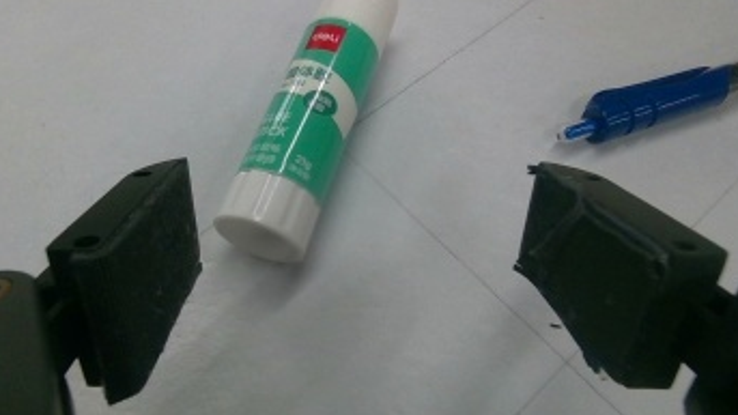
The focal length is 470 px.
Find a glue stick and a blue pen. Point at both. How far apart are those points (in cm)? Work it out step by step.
Glue stick: pixel (308, 115), depth ≈ 12.6 cm
Blue pen: pixel (670, 91), depth ≈ 14.3 cm
Gap in the image plane ≈ 11.1 cm
Depth gap = 14.3 − 12.6 = 1.7 cm
Distance = √(gap in the image plane² + depth gap²) = √(11.1² + 1.7²) = 11.2 cm
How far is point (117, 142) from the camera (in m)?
0.153
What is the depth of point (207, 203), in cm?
14.2
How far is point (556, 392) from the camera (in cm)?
11.6
